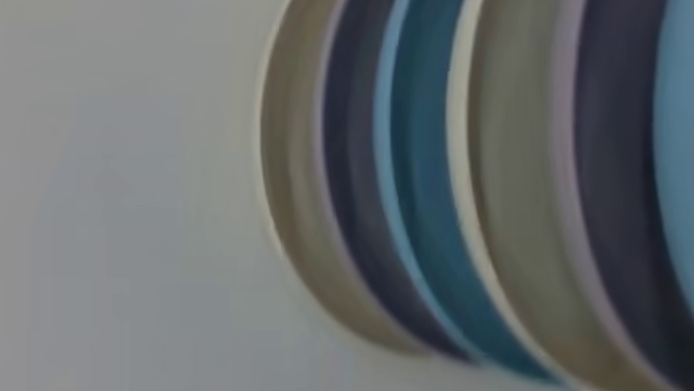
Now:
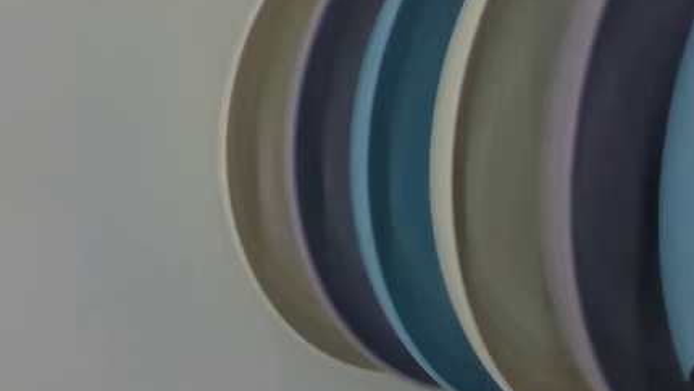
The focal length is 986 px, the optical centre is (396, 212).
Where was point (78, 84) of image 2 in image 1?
[117, 114]
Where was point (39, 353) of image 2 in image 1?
[102, 365]
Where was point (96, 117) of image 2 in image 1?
[136, 142]
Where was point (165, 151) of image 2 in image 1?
[201, 169]
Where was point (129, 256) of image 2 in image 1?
[177, 269]
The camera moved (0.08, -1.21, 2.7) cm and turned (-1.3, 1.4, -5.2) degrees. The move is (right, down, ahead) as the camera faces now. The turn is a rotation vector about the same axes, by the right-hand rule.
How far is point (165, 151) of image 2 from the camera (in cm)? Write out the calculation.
In image 1: (201, 169)
Lens distortion: small
With the camera's turn undone = (201, 169) rotated by (1.3, -1.4, 5.2) degrees = (181, 128)
Shift in y = 128 - 151 = -23 px
Pixels from centre = 128 - 212 = -84 px
Depth = (focal length * move down - pixels from centre * move ahead) / shift = (986 * (-1.21) - (-84) * 2.7) / (-23) = (-1193.06 - (-226.8)) / (-23) = -966.26 / (-23) = 42.0 cm
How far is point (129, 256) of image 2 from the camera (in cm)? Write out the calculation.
In image 1: (177, 269)
Lens distortion: small
With the camera's turn undone = (177, 269) rotated by (1.3, -1.4, 5.2) degrees = (149, 226)
Shift in y = 226 - 256 = -30 px
Pixels from centre = 226 - 212 = 14 px
Depth = (focal length * move down - pixels from centre * move ahead) / shift = (986 * (-1.21) - 14 * 2.7) / (-30) = (-1193.06 - 37.8) / (-30) = -1230.86 / (-30) = 41.0 cm
